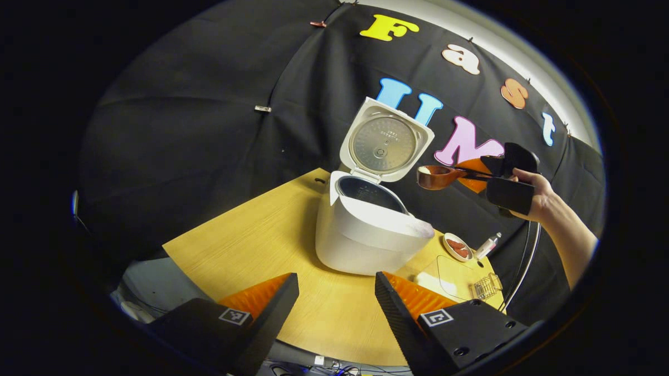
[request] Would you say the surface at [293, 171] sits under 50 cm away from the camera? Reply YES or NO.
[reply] NO
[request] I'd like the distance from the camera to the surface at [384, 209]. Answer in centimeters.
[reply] 31.5 cm
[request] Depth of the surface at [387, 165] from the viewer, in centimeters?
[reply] 52.4 cm
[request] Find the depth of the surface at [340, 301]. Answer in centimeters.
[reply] 29.2 cm
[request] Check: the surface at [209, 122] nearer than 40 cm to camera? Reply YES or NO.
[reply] NO
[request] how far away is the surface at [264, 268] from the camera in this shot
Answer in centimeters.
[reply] 30.5 cm
